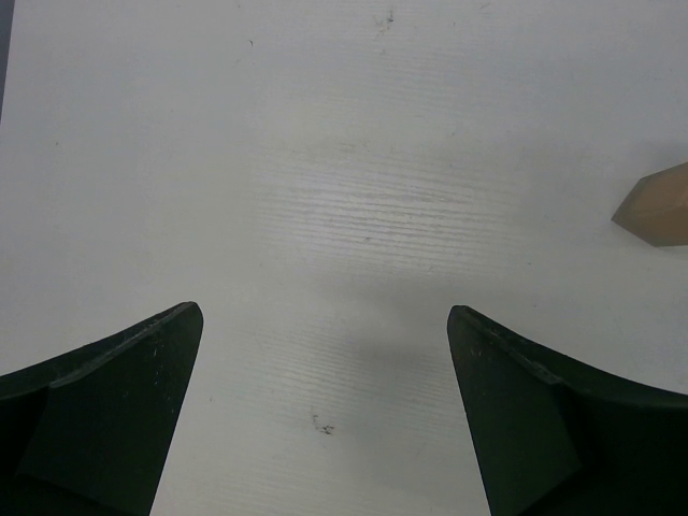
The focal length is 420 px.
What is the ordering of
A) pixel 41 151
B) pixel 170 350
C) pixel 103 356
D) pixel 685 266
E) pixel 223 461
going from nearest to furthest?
pixel 103 356, pixel 170 350, pixel 685 266, pixel 223 461, pixel 41 151

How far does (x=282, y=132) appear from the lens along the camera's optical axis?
0.933ft

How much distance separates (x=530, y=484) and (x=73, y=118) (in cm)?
36.2

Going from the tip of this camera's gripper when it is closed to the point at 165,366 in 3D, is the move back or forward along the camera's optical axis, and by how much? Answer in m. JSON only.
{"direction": "back", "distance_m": 0.029}

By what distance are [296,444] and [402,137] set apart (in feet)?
0.712

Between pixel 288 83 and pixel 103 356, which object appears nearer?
pixel 103 356

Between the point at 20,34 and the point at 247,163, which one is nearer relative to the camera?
the point at 247,163

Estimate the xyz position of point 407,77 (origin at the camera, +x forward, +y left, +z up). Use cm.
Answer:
(27.1, -4.4, 12.1)

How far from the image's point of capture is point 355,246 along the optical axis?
0.909 ft

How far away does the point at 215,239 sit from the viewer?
292 mm

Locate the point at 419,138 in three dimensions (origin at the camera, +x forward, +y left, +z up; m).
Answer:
(0.270, -0.052, 0.082)

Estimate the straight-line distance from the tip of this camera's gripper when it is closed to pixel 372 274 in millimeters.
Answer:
129

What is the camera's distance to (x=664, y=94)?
0.248 meters

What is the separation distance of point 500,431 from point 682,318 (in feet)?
0.718

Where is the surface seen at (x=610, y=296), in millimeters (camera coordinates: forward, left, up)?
(253, -164, -19)

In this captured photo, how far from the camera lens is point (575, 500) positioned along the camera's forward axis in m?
0.073

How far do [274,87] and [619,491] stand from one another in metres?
0.285

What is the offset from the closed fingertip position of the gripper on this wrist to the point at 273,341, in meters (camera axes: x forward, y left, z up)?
(0.137, 0.039, -0.035)

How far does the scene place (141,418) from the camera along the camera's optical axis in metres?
0.107

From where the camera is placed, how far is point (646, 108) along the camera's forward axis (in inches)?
9.81

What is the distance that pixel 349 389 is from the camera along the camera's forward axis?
278 mm

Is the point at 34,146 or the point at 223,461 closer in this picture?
the point at 223,461

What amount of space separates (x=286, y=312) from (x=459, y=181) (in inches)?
5.59

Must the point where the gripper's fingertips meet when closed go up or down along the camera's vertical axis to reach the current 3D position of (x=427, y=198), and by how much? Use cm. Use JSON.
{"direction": "up", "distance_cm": 6.0}

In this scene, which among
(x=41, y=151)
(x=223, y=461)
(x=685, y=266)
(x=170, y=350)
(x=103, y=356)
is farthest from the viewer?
(x=41, y=151)

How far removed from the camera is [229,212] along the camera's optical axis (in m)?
0.290

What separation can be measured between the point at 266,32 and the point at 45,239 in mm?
224
